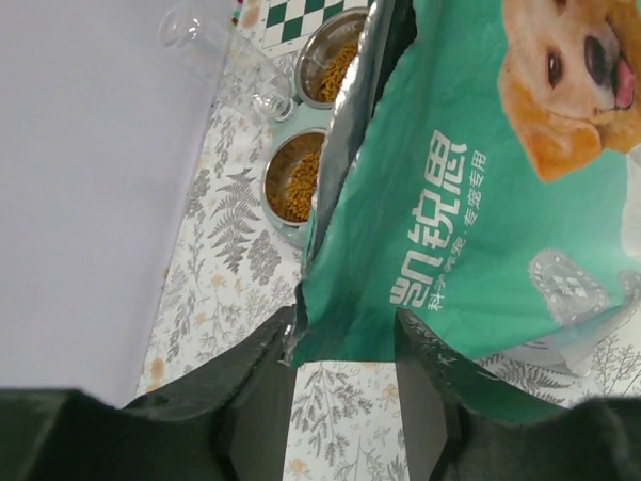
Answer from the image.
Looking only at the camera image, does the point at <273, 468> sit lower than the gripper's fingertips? yes
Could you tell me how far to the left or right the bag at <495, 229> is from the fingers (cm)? right 5.8
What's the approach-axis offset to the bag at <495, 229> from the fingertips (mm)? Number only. 43
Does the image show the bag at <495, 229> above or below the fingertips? above
